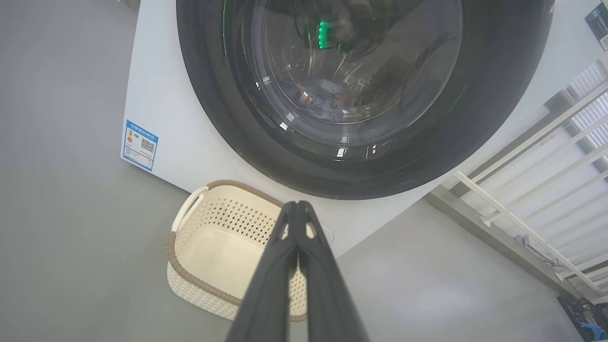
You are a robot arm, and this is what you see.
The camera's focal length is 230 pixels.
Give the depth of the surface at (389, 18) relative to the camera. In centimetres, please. Somewhere near 30.8 centimetres.
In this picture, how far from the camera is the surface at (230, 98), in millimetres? Approximately 367 millimetres.
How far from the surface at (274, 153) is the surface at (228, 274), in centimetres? They're about 29.7 centimetres apart.
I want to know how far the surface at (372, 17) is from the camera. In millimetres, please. Looks like 312 millimetres.
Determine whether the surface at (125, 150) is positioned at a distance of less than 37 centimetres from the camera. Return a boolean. False
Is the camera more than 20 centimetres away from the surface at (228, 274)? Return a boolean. True
